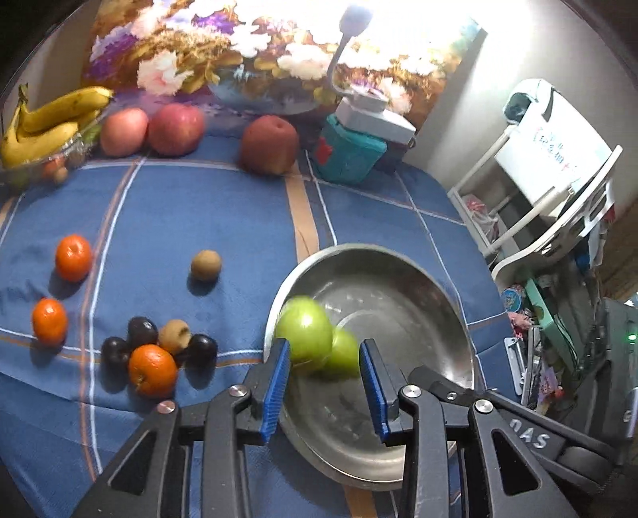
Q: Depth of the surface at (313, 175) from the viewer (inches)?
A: 12.7 inches
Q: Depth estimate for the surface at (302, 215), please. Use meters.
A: 0.265 meters
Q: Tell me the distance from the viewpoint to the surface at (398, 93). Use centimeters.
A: 29.8 centimeters
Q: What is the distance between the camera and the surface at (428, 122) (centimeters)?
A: 41.6 centimeters
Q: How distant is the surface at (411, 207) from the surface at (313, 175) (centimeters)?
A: 18.8 centimeters
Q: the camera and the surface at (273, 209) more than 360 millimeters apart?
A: no
